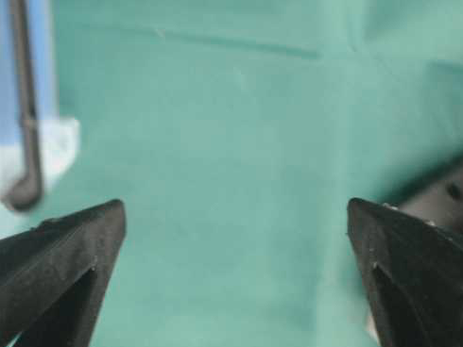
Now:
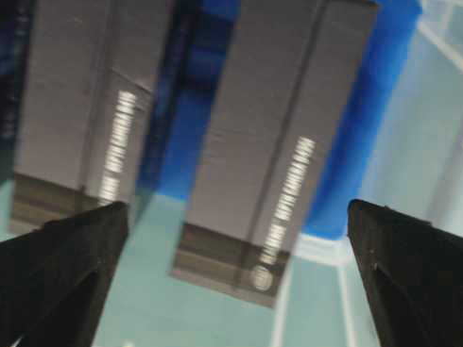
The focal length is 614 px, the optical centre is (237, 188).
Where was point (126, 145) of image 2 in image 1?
out of view
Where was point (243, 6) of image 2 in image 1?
out of view
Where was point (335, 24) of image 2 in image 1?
out of view
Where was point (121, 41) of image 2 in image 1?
out of view
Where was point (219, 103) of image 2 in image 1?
out of view
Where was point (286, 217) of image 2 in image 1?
out of view
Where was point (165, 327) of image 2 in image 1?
out of view
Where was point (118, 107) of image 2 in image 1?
out of view
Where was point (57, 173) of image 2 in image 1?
out of view
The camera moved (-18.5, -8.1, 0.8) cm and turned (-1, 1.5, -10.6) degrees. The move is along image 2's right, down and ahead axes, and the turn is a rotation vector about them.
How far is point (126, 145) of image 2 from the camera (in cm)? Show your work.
Match in image 1: out of view, so can't triangulate
Estimated depth ≈ 26.3 cm
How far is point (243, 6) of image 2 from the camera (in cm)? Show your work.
Match in image 1: out of view, so can't triangulate
Estimated depth ≈ 23.6 cm
